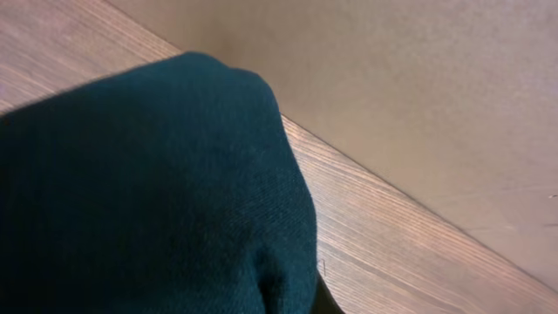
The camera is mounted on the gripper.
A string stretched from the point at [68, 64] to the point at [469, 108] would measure 51.7 cm.
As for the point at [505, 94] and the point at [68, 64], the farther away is the point at [68, 64].
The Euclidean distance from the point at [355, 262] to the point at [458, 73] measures 33.9 cm.
